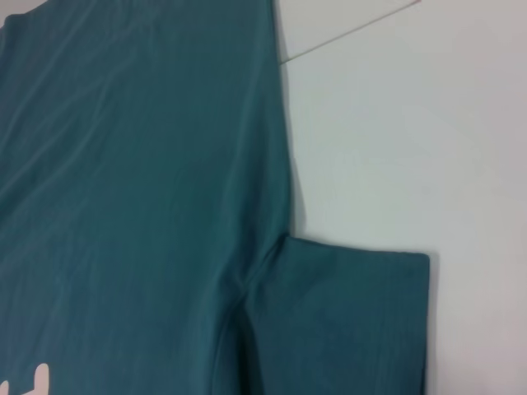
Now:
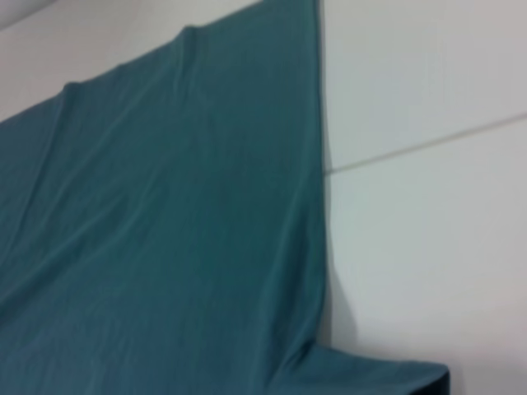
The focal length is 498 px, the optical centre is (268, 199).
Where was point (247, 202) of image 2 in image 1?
[202, 105]
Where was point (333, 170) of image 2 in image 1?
[288, 58]
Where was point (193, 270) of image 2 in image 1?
[152, 179]
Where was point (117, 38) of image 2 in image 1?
out of view
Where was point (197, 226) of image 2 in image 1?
[153, 136]
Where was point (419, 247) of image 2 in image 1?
[379, 119]
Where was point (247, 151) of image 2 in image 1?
[198, 53]
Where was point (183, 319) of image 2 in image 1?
[146, 227]
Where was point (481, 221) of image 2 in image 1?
[440, 84]
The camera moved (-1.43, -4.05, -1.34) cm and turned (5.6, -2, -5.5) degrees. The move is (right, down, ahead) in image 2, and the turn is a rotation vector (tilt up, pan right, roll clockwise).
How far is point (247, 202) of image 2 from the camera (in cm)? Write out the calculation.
Same point in image 1: (202, 105)
Lens distortion: small
With the camera's turn undone = (202, 105) rotated by (-5.6, 2, 5.5) degrees = (227, 150)
Shift in y = 150 − 202 = -52 px
Pixels from centre = 150 − 199 = -49 px
Depth = (focal length × move down − pixels from centre × move ahead) / shift = (498 × (-4.05) − (-49) × (-1.34)) / (-52) = (-2016.9 − 65.66) / (-52) = -2082.56 / (-52) = 40.0 cm
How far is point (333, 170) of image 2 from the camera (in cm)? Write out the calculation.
Same point in image 1: (288, 58)
Lens distortion: small
With the camera's turn undone = (288, 58) rotated by (-5.6, 2, 5.5) degrees = (316, 112)
Shift in y = 112 − 170 = -58 px
Pixels from centre = 112 − 199 = -87 px
Depth = (focal length × move down − pixels from centre × move ahead) / shift = (498 × (-4.05) − (-87) × (-1.34)) / (-58) = (-2016.9 − 116.58) / (-58) = -2133.48 / (-58) = 36.8 cm
